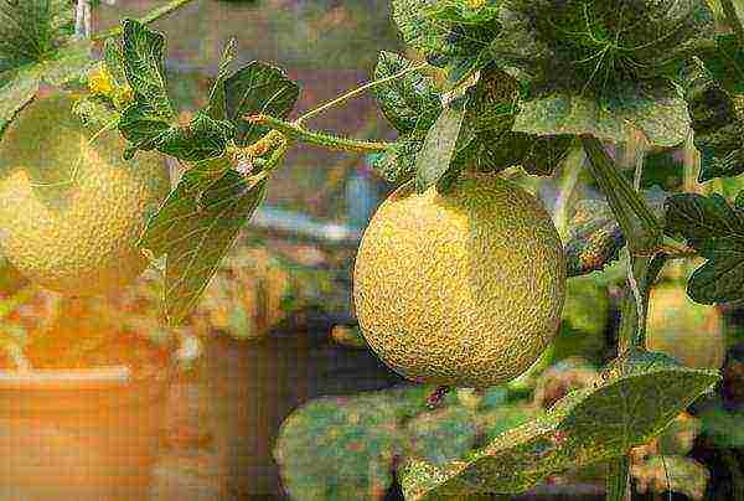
[request] How far back from the lens is the ripe melon near column 460, row 282?
Options: 111 cm | 66 cm
[reply] 111 cm
[request] How far does the surface at column 81, row 239 lie from the point of view of this shot?
Options: 135 cm | 236 cm
[reply] 135 cm
[request] Find the distance between the green leaf near column 610, row 114 and the camera.
Options: 67 cm | 102 cm | 44 cm | 29 cm
[reply] 102 cm
[request] Could you estimate how far the surface at column 60, row 107 is from the camera?
Options: 142 cm | 287 cm | 202 cm | 407 cm
[reply] 142 cm
